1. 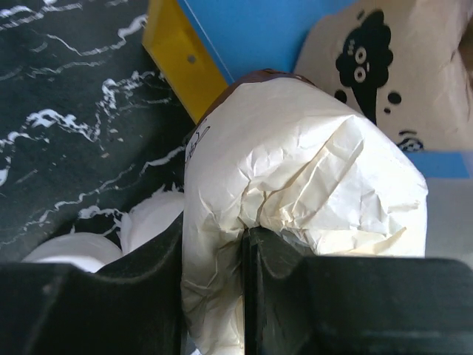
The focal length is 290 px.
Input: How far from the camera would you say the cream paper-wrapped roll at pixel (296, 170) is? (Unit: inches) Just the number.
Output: 3.8
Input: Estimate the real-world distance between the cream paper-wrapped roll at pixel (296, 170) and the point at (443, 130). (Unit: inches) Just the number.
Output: 4.2
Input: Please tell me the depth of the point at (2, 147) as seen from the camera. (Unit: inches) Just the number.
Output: 11.0
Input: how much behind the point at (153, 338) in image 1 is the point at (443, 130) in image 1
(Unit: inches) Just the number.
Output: 3.4
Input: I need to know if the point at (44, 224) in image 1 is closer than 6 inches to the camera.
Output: Nope
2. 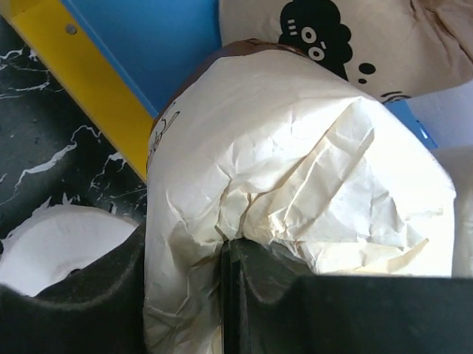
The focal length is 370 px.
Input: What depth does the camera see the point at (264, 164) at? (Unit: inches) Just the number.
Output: 3.8
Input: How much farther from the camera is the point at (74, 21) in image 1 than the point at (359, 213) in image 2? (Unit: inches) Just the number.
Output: 7.8
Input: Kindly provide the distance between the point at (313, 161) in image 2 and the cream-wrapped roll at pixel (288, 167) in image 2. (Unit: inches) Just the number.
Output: 0.3
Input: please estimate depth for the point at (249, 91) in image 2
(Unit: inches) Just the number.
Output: 4.3
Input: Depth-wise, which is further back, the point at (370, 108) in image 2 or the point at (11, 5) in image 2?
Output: point at (11, 5) in image 2
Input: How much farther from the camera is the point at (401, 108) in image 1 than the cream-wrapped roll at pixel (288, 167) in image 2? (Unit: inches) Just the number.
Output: 2.4
